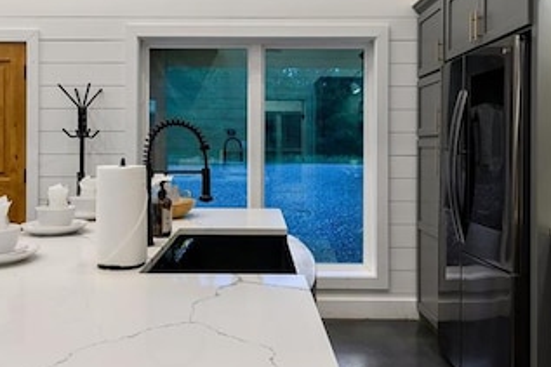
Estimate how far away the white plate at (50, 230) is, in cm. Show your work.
Edges: (22, 229), (86, 226)
Real size ~ 25.1 cm
Apparent size = sqrt((86 - 22)**2 + (229 - 226)**2) = 64 px
Focal length ~ 560 px
Depth = focal length * real size / apparent size = 560 * 25.1 / 64 = 219.6 cm
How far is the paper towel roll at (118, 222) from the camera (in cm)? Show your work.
Edges: (121, 165), (121, 268)
Real size ~ 29.4 cm
Apparent size = 268 - 165 = 103 px
Depth = focal length * real size / apparent size = 560 * 29.4 / 103 = 159.8 cm
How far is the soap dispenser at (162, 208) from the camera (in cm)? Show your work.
Edges: (163, 179), (162, 237)
Real size ~ 22.3 cm
Apparent size = sqrt((163 - 162)**2 + (237 - 179)**2) = 58 px
Depth = focal length * real size / apparent size = 560 * 22.3 / 58 = 215.3 cm
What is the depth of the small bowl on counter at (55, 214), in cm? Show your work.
Edges: (35, 216), (75, 216)
Real size ~ 15.8 cm
Apparent size = 75 - 35 = 40 px
Depth = focal length * real size / apparent size = 560 * 15.8 / 40 = 221.2 cm
